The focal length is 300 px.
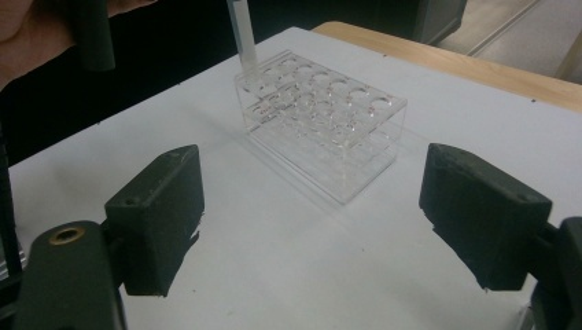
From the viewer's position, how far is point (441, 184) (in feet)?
0.30

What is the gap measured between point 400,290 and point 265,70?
23.0 cm

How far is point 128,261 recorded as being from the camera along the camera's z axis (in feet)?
0.23

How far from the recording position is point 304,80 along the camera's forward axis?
296mm

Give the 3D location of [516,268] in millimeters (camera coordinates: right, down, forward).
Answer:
(56, 26, 74)

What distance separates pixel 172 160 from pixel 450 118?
338 millimetres

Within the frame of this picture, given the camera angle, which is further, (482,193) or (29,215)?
(29,215)

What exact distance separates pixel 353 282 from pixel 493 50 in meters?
2.13

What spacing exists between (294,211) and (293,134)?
2.84 inches

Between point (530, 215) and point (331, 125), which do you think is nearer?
point (530, 215)

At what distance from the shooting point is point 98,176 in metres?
0.33

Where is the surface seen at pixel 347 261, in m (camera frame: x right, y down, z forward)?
(0.045, 0.077, 0.236)

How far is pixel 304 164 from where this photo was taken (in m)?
0.30

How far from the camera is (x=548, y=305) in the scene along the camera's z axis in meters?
0.06

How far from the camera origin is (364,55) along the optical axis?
460 mm

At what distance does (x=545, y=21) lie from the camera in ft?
6.51

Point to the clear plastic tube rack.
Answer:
(323, 127)

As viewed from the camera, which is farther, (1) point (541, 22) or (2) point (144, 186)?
(1) point (541, 22)
